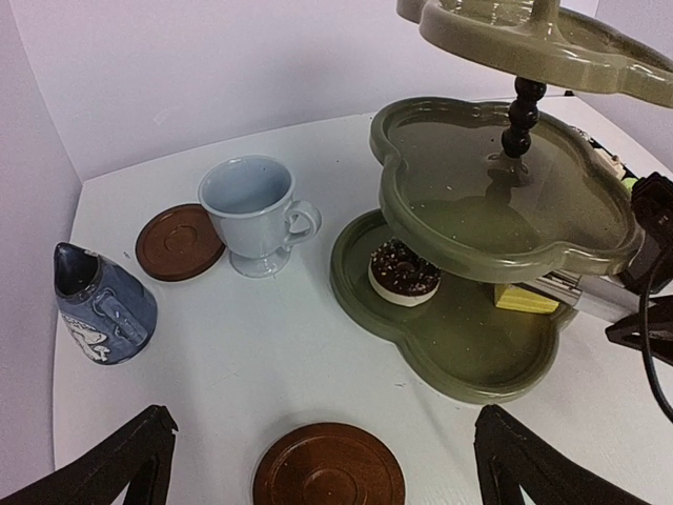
to line up with the gripper, the mug @ [246, 192] should go in the frame to the right.
In distance from the camera, the mug @ [246, 192] compared with the brown coaster @ [326, 463] is farther.
the on-screen vertical direction for getting the brown coaster @ [326, 463] to the mug @ [246, 192] is up
